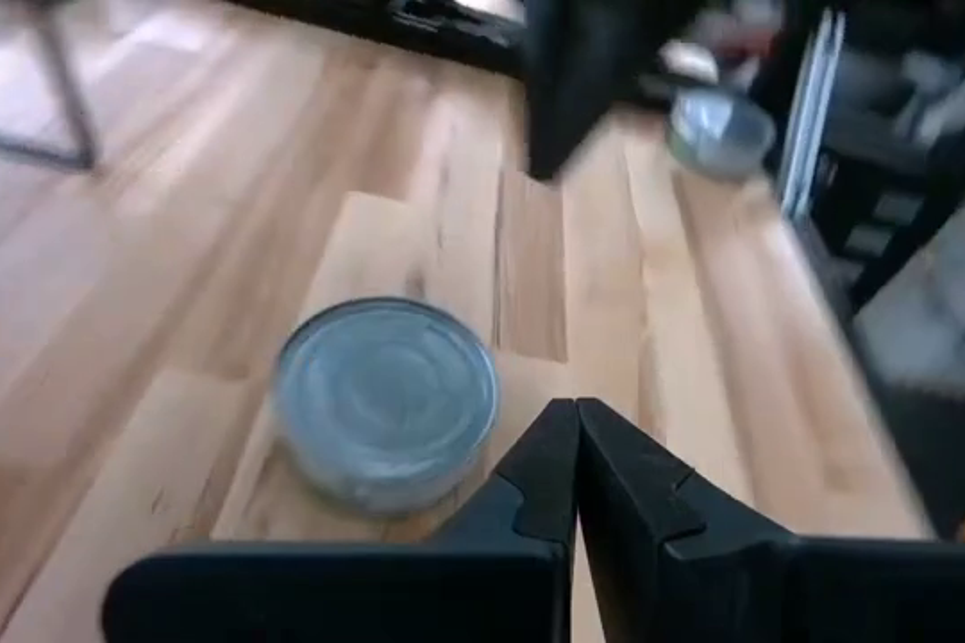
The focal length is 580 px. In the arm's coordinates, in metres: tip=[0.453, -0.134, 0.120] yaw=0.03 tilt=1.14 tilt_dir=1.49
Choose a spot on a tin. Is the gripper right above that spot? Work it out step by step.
Tin: at (385, 397)
Spot straight below the gripper: (468, 638)
Gap right in the image ≈ -0.043 m
Gap up in the image ≈ 0.071 m
Image right, in the arm's axes = (cos(yaw), sin(yaw)) = (cos(0.03), sin(0.03)) = (1.000, 0.030)
Image up, in the arm's axes = (-sin(yaw), cos(yaw)) = (-0.030, 1.000)
Move = gap right × image right + gap up × image up = -0.043 × (1.000, 0.030) + 0.071 × (-0.030, 1.000) = (-0.045, 0.070) m
Goal = tip + move = (0.453, -0.134) + (-0.045, 0.070) = (0.408, -0.064) m
Distance to move = √((-0.045)² + 0.070²) = 0.083 m
Lined up (within 0.02 m)? 0.083 ≥ 0.02, so no
